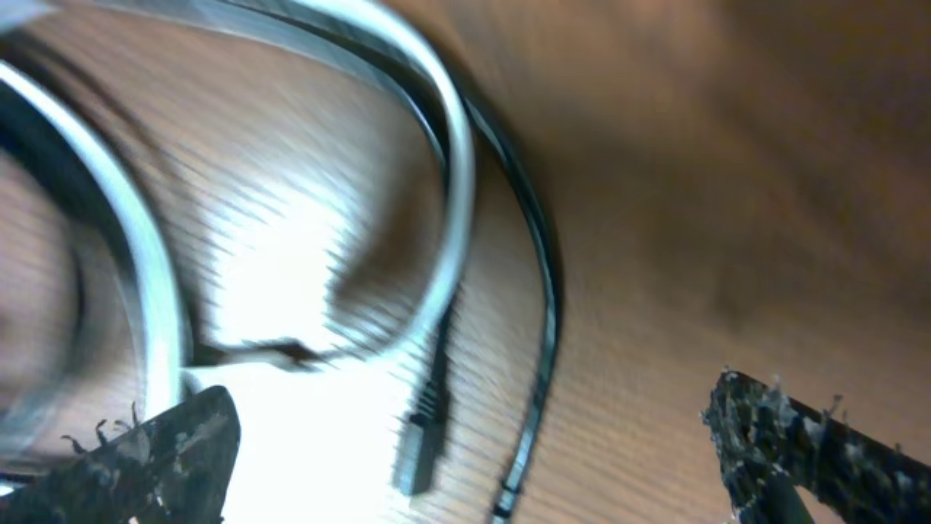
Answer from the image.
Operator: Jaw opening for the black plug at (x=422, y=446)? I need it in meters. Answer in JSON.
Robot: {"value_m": 0.012}
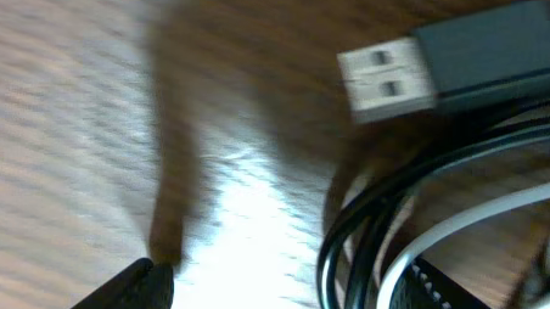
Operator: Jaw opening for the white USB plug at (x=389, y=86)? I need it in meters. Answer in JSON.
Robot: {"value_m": 0.013}
